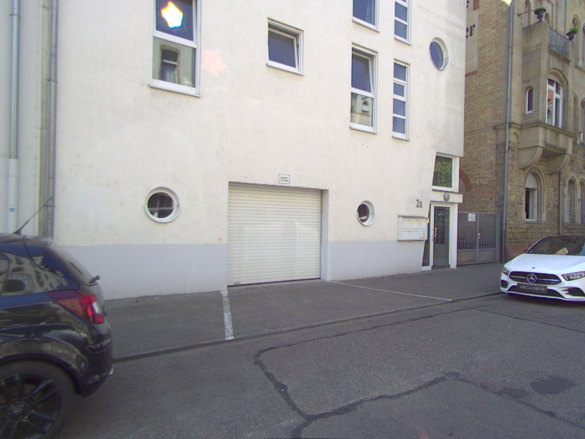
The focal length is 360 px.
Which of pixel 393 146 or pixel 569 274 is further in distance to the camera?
pixel 393 146

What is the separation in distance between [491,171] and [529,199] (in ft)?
10.2

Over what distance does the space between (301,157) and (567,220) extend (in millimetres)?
15639

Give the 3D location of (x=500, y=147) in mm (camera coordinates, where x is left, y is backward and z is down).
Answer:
(-8342, -14087, -2793)

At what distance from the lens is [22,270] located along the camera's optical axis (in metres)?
2.59

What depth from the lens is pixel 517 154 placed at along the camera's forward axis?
14262mm

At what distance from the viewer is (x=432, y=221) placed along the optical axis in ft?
43.0

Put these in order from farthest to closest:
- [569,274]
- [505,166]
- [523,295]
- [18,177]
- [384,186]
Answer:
[505,166] → [384,186] → [523,295] → [569,274] → [18,177]

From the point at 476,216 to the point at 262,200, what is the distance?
34.6ft

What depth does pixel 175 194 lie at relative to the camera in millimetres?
7373

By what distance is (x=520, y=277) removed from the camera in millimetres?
7409

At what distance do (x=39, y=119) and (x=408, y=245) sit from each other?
940cm

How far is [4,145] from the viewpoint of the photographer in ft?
19.6

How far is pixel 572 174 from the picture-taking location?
17115 mm

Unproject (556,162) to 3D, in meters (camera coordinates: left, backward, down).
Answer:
(-11.51, -15.17, -2.40)

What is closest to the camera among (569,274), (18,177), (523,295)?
(18,177)

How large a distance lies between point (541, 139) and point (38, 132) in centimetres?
1617

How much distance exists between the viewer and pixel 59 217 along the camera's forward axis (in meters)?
6.40

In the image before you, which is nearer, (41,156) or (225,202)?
(41,156)

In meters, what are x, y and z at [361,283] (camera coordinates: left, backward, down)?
(-1.77, -9.11, 1.57)

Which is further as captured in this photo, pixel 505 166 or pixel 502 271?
pixel 505 166

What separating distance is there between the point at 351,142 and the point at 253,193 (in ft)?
10.2

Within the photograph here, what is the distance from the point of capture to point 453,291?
817 cm
